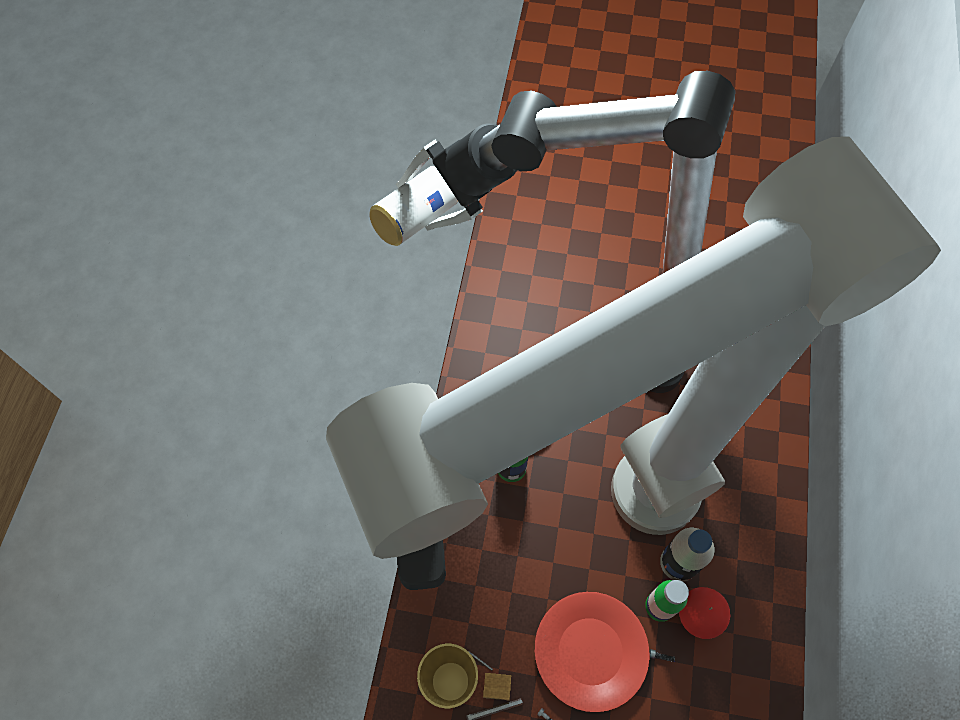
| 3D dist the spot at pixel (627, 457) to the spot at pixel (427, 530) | 22.0 inches |
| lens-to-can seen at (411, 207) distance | 46.6 inches |
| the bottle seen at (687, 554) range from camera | 45.7 inches |
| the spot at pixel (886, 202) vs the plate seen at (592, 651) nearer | The spot at pixel (886, 202) |
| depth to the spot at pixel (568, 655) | 47.7 inches |
